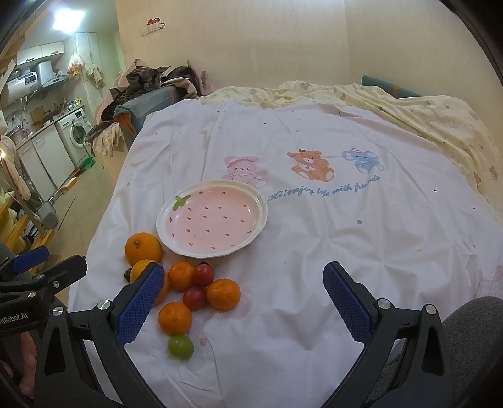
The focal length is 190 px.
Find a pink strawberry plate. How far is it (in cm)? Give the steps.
Pixel: (212, 217)
Edges: (156, 224), (268, 213)
Apparent span = sqrt((268 - 156)^2 + (224 - 213)^2) = 113 px
Real span ≈ 19.7 cm
Depth = focal length * real span / apparent span = 190 * 19.7 / 113 = 33.1 cm
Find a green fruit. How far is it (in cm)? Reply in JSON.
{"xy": [179, 346], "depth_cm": 16.7}
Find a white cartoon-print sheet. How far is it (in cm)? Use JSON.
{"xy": [314, 251], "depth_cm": 27.3}
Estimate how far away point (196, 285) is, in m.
0.24
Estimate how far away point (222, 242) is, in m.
0.32
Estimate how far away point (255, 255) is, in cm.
28.9
